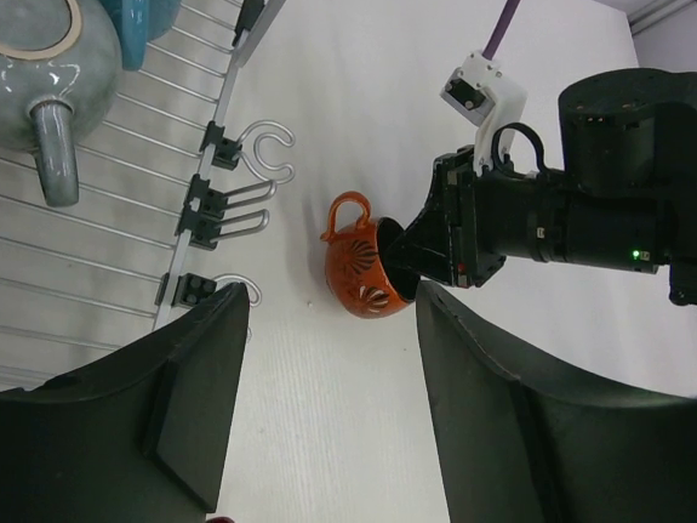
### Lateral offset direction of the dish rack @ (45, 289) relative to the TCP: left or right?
left

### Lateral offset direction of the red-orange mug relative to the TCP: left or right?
right

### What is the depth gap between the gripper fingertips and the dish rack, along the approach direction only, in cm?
9.0

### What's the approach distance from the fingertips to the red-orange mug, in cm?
12.1

